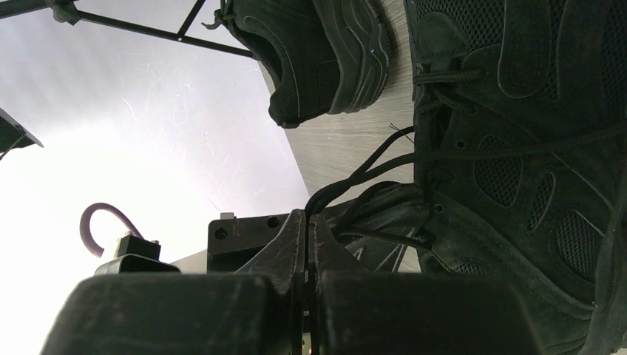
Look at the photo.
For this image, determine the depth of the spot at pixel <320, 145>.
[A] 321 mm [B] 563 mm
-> B
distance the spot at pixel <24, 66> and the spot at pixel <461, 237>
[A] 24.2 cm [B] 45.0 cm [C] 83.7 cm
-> C
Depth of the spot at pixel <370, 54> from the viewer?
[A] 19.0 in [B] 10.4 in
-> B
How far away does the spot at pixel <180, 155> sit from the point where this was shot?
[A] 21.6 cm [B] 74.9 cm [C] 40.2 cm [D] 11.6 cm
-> B
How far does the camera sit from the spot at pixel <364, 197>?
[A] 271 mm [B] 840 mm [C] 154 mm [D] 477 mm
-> C
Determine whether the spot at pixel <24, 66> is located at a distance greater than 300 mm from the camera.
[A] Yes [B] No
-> A
